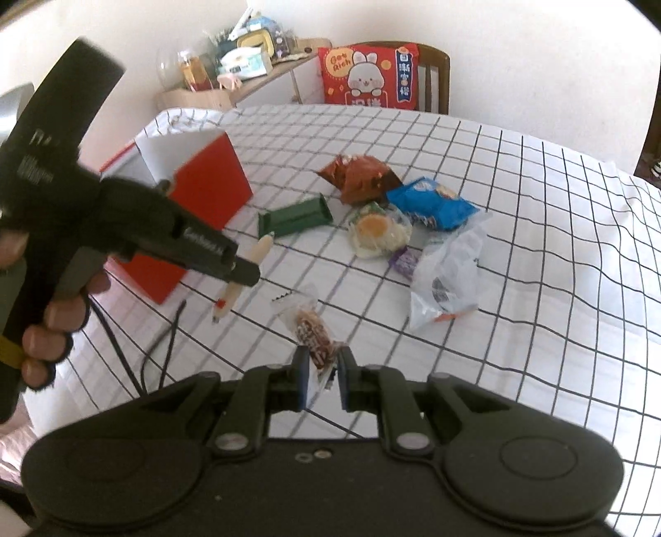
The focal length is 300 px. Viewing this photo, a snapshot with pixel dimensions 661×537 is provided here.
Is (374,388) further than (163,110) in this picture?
No

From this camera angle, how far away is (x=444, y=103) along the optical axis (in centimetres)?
89.7

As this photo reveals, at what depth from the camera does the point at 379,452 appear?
5.4 cm

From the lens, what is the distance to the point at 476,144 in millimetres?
404

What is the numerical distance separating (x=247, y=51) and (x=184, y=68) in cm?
21.7

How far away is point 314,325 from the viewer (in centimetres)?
14.4

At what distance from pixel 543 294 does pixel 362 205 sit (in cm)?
22.1

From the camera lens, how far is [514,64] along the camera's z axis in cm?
69.1

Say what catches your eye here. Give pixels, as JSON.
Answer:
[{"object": "clear-wrapped brown candy", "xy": [312, 330]}]

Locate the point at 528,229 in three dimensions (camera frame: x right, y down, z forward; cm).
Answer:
(23.3, -5.9, 29.2)

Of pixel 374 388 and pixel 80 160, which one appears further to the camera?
pixel 80 160

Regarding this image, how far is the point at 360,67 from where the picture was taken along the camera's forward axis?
34.34 inches

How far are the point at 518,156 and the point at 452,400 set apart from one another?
45.6 centimetres

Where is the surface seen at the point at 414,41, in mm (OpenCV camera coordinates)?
(322, -859, 814)

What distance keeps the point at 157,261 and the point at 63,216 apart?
230 mm

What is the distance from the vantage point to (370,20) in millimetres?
812

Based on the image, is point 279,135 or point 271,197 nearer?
point 271,197

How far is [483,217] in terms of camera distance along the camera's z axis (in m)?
0.273
